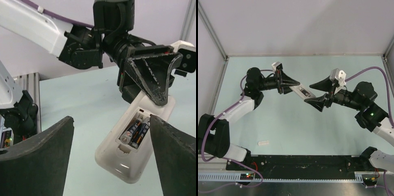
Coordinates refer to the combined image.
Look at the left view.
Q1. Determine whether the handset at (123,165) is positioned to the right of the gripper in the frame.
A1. Yes.

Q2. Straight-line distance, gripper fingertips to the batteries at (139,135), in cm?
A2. 4.6 centimetres.

